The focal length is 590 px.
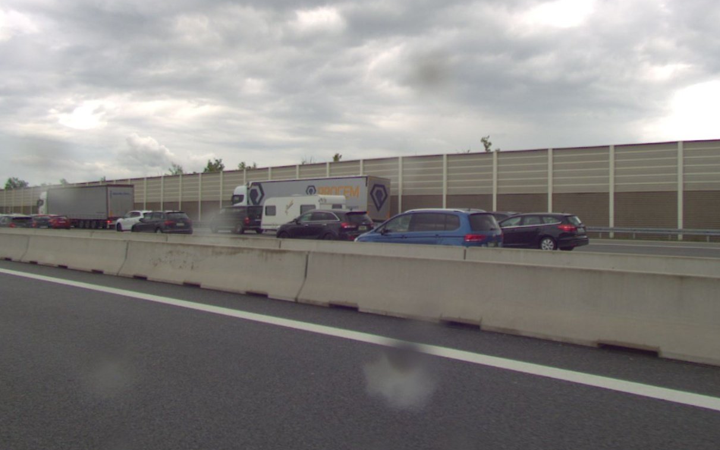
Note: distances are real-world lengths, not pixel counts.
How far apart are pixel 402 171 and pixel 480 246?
3344 centimetres

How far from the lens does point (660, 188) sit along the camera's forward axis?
1454 inches

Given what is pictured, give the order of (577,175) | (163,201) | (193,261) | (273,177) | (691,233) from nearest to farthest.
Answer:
1. (193,261)
2. (691,233)
3. (577,175)
4. (273,177)
5. (163,201)

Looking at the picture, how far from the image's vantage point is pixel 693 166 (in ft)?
118

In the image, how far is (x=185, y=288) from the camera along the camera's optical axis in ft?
37.4

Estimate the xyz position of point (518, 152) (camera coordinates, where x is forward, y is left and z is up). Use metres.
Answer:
(41.80, -11.31, 5.00)

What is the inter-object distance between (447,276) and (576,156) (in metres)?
35.3

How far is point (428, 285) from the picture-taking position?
7801 mm

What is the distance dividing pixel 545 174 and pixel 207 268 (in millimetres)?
33826

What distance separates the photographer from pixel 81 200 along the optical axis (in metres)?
56.9

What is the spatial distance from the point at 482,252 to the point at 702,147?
1191 inches

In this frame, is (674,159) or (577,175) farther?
(577,175)

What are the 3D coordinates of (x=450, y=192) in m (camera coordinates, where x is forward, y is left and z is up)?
(44.73, -6.88, 2.40)

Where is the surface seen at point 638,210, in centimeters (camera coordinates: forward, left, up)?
(3751, -1777, 90)

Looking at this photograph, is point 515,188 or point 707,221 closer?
point 707,221

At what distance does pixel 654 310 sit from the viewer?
5895 mm

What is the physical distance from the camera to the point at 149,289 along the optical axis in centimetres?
1182

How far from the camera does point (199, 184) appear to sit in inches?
2587

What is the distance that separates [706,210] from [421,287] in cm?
3417

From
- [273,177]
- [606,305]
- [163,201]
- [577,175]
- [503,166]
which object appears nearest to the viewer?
[606,305]

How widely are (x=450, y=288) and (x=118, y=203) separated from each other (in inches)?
2035

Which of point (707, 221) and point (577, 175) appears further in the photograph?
point (577, 175)

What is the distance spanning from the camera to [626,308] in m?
6.07
